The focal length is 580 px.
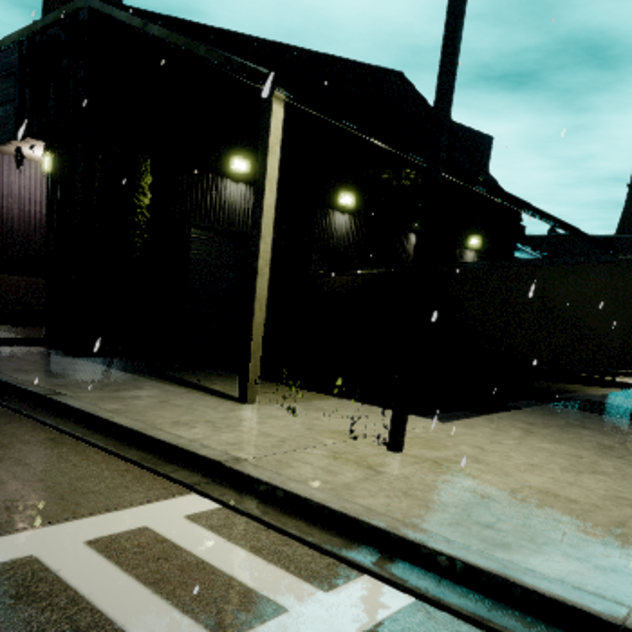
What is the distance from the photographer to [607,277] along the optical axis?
14178 millimetres

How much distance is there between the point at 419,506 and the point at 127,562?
296 cm

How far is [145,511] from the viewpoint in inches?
216

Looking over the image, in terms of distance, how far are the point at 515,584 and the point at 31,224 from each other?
17.7 meters

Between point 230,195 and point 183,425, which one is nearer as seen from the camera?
point 183,425

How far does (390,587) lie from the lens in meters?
4.46

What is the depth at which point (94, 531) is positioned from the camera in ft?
16.1

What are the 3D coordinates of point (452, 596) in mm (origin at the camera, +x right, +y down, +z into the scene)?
(1080, 2231, 4285)

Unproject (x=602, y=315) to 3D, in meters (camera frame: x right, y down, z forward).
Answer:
(6.84, 0.11, 14.17)

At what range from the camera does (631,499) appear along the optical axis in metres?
6.90

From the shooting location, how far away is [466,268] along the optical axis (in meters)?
16.5

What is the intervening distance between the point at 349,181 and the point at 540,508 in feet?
54.5

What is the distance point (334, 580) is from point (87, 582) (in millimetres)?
1938

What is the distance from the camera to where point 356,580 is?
452 cm

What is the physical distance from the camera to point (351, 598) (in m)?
4.21

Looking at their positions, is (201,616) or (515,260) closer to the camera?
(201,616)

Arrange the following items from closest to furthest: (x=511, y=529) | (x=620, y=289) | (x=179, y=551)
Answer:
(x=179, y=551)
(x=511, y=529)
(x=620, y=289)

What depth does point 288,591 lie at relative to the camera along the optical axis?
422cm

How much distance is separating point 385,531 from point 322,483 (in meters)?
1.34

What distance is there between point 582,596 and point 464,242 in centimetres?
2527

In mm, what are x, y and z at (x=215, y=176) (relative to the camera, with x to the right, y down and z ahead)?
(-2806, -3712, 16886)

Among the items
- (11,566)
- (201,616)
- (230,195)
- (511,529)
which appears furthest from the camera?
(230,195)

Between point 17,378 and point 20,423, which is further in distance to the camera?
point 17,378
